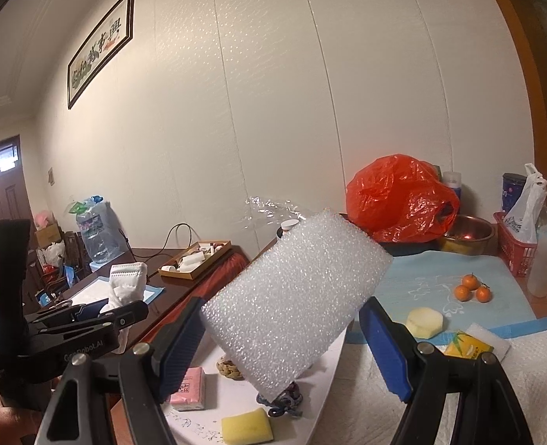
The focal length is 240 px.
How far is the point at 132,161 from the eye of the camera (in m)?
1.209

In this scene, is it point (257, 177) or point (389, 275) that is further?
point (257, 177)

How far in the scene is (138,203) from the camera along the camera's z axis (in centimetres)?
129.8

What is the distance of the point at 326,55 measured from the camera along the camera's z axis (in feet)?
2.200

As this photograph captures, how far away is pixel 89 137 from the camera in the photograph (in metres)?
1.342

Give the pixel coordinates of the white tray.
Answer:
(317, 408)

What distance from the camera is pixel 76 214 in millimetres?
1245

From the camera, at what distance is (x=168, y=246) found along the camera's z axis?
130.1 cm

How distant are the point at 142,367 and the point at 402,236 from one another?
1.977 feet

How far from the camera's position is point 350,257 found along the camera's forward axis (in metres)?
0.114

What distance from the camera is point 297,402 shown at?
257 mm

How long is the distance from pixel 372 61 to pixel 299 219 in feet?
1.952

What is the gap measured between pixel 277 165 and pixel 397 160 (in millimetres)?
461

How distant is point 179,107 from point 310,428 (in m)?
1.185

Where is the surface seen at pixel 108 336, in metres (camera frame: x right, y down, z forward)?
(-0.111, 0.073, 0.119)

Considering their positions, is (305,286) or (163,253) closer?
(305,286)

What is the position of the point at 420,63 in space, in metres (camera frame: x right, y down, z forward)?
(0.471, -0.533, 0.552)

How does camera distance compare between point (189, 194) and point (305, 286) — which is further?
point (189, 194)
